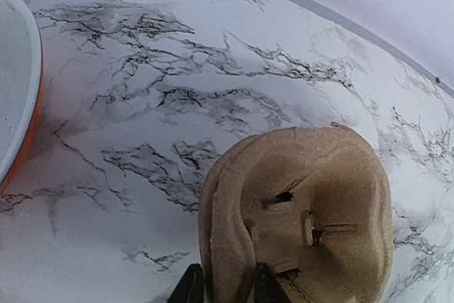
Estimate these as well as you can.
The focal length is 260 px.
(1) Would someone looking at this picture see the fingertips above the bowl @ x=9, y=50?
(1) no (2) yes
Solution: 1
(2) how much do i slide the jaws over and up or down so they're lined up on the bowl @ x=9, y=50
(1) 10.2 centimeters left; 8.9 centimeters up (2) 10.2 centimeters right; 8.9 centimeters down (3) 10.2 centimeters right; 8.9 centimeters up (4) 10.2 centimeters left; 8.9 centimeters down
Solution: 1
